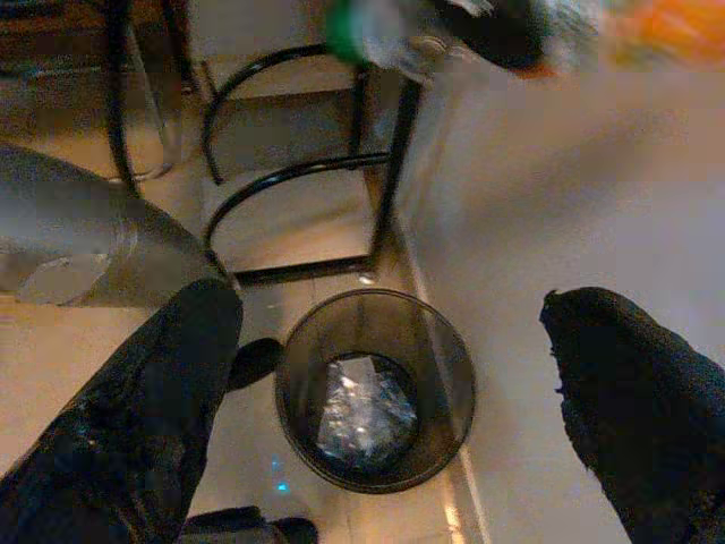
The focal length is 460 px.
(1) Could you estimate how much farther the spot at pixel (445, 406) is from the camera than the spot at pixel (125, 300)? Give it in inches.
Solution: 13.4 in
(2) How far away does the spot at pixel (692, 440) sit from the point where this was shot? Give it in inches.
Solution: 2.5 in
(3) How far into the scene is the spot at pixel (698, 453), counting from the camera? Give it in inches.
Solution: 2.4 in
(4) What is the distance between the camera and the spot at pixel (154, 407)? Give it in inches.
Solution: 2.7 in
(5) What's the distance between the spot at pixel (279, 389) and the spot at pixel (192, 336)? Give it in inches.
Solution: 25.0 in
